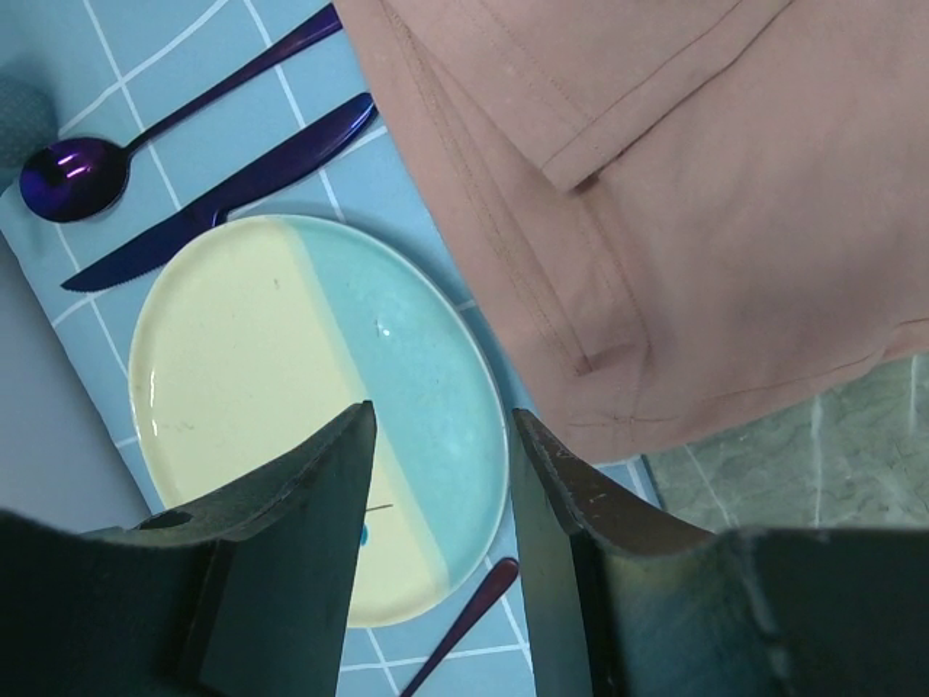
Would a small leftward shift of the gripper, as seen by the wrist camera, take it toward or away from the purple utensil at <76, 177>?
toward
Pulling the pink cloth at <675, 189> toward the side edge of the photo it's farthest from: right or left?
left
